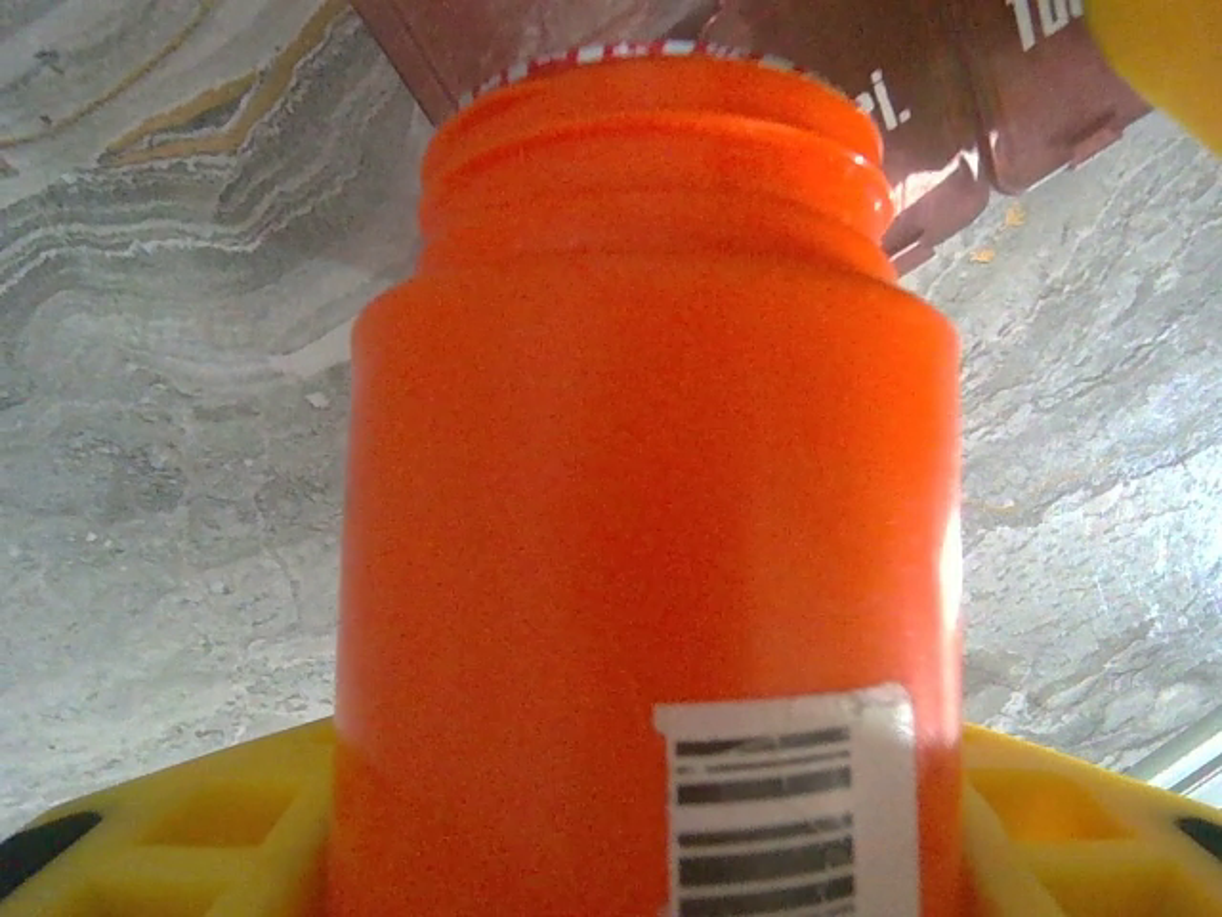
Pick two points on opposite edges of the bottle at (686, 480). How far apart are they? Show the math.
Physical size ≈ 5.4 cm
Edge pixels: (350, 480), (959, 480)
Apparent size = 959 - 350 = 609 px
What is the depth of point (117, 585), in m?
0.12
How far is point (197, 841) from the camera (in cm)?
6.9
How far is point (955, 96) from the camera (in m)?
0.09
